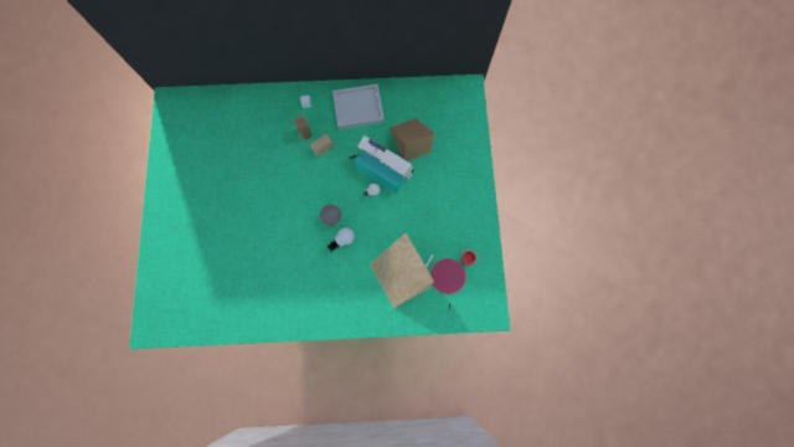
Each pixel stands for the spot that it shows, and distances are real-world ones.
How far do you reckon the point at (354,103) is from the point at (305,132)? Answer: 16.5 centimetres
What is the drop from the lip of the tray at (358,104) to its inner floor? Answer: 1.3 centimetres
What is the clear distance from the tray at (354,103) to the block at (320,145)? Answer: 4.2 centimetres
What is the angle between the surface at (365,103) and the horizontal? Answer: 0 degrees
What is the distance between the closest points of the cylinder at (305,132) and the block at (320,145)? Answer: 3.3 centimetres
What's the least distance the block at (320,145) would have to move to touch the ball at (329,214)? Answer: 14.7 centimetres
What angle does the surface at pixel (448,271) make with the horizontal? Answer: 0 degrees
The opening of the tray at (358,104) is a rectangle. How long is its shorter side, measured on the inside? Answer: 9.6 centimetres
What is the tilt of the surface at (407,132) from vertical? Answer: 44 degrees
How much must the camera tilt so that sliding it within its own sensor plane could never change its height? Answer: 15 degrees
